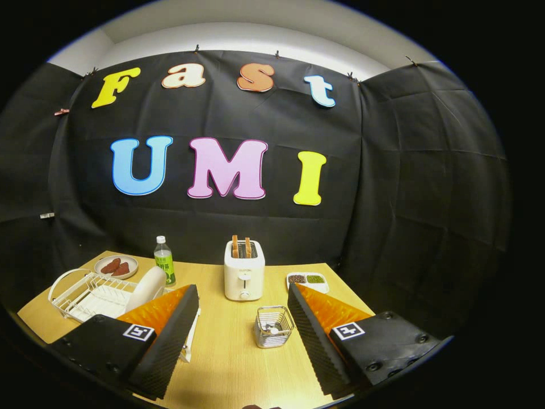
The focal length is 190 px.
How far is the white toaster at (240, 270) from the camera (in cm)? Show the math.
Actual size ≈ 11.1 cm
Endpoints: (224, 270), (263, 270)
Apparent size = 263 - 224 = 39 px
Depth = focal length × actual size / apparent size = 190 × 11.1 / 39 = 54.1 cm
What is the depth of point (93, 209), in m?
0.71
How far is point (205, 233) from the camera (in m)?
0.82
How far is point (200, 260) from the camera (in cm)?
83.7
